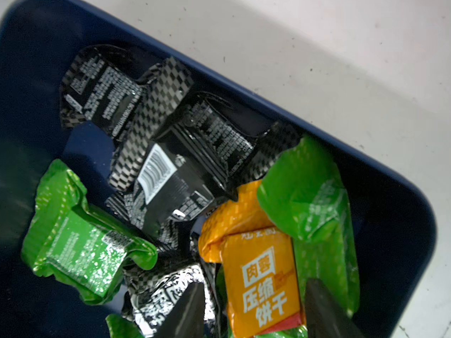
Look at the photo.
**Question:** What do the fingertips have to move, sideways, up/down and forward/back, to reach the barcode @ (157, 170)? In inches, please.
**Answer:** left 1.8 inches / up 1.3 inches / forward 1.4 inches

**Question:** What is the navy storage box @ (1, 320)'s position relative to the fingertips, in the tool frame? In inches, please.
**Answer:** left 6.5 inches / down 2.8 inches / forward 1.2 inches

**Question:** What is the depth gap between the gripper fingertips and the green packet @ (77, 247), along the approach direction only? In inches, please.
**Answer:** 1.5 inches

**Question:** Side offset from my fingertips to the green packet @ (77, 247)? In inches, please.
**Answer:** left 4.0 inches

